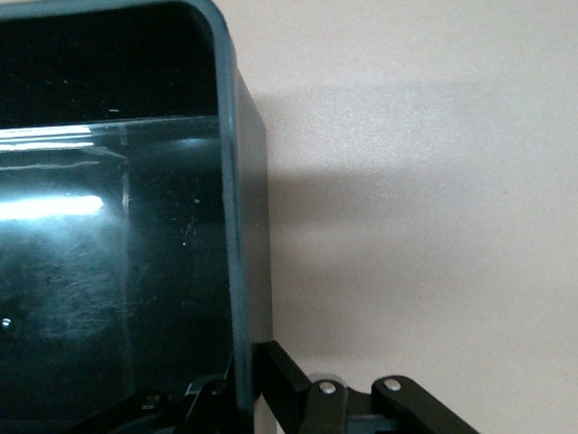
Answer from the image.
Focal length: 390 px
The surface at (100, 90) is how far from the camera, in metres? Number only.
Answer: 0.158
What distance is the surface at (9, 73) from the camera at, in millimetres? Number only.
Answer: 135
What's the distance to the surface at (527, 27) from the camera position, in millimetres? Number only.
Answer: 193
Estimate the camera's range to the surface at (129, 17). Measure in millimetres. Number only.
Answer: 98
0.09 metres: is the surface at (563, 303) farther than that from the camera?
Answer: yes
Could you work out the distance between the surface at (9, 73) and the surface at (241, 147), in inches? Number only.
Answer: 3.7
